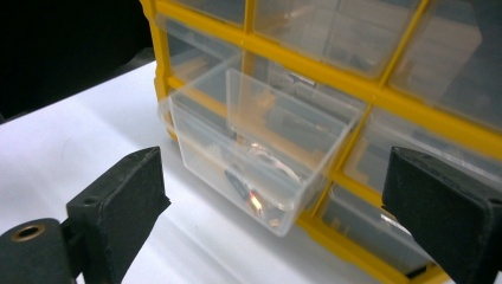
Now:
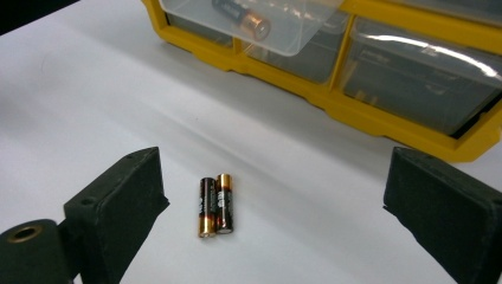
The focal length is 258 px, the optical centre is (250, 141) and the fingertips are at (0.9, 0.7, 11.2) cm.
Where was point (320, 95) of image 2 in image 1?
[304, 222]
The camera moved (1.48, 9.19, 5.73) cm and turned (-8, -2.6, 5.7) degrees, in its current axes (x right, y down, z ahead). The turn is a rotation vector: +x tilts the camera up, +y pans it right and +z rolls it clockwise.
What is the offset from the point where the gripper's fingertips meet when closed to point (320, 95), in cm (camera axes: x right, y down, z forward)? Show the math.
In image 1: (304, 222)
Lens distortion: small
Without the rotation = (304, 222) rotated by (8, 2.6, -5.7) degrees = (320, 178)
Disparity in y = 178 - 95 = 83 px
Pixels from centre = 178 - 141 = 37 px
Depth = (focal length * move down - pixels from centre * move ahead) / disparity = (258 * 9.19 - 37 * 5.73) / 83 = (2371.02 - 212.01) / 83 = 2159.01 / 83 = 26.0 cm
Right of the camera = (x - centre x) * depth / focal length = (320 - 250) * 26.0 / 258 = 7.1 cm
Down from the camera = (y - centre y) * depth / focal length = (95 - 141) * 26.0 / 258 = -4.6 cm
From the fingertips = (right, down, depth) - fingertips = (7.1, -4.6, 26.0) - (0.9, 0.7, 11.2) = (6.2, -5.3, 14.8) cm
Would the fingertips close on that exact spot? no
